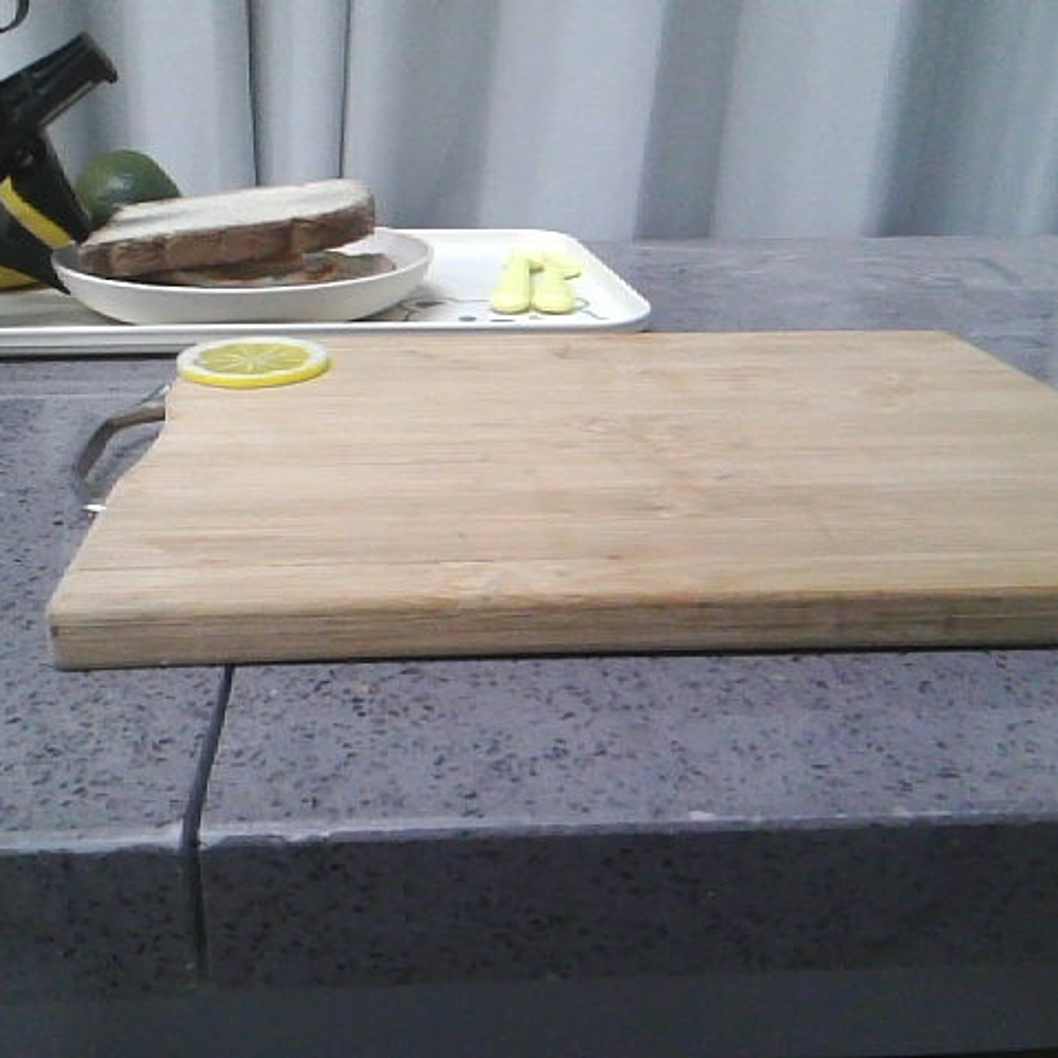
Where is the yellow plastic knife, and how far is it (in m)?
(549, 298), 0.561 m
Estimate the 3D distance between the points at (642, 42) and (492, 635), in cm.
64.1
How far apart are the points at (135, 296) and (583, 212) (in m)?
0.428
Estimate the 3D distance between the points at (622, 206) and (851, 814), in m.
0.670
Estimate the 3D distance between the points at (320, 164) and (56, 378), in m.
0.350
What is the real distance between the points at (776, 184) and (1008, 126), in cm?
16.9
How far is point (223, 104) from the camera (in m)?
0.747
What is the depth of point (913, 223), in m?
0.898
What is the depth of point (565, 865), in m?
0.212
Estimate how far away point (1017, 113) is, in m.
0.801
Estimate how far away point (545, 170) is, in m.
0.818
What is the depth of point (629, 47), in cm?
76.6
